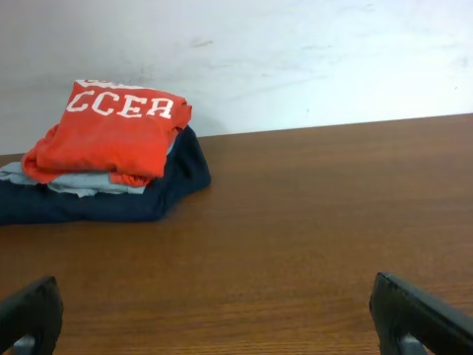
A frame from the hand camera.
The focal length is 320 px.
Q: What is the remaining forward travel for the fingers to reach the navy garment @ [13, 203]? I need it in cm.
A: ~28.2 cm.
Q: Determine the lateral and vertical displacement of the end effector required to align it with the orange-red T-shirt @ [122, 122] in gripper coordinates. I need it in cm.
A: Left by 12.7 cm; down by 4.8 cm.
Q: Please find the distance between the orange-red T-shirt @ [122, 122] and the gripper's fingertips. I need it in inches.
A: ~14.4 in.
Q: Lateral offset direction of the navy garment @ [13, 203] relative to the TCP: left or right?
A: Left.
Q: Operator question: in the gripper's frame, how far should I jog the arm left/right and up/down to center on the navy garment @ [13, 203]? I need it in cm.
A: Left by 26.5 cm; down by 13.8 cm.
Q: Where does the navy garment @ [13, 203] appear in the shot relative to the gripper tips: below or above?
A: Above.
